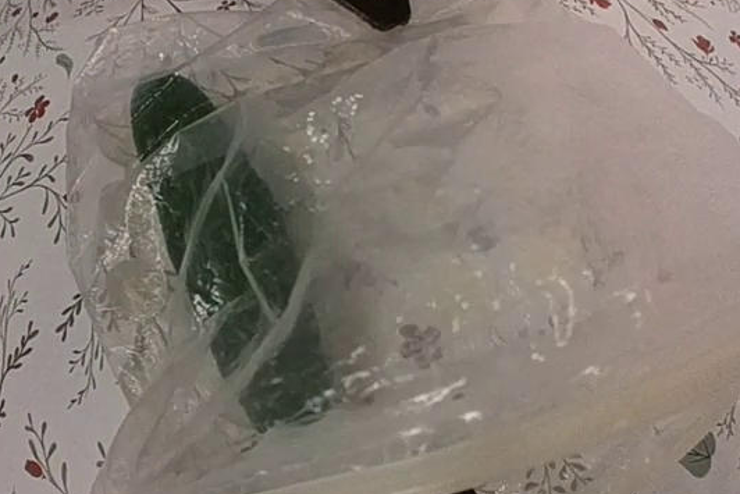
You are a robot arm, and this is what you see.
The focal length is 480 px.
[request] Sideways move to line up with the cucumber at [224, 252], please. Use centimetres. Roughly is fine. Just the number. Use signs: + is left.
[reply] 4
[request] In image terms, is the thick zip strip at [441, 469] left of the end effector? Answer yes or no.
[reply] No
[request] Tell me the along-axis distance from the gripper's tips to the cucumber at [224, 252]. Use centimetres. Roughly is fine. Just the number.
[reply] 10
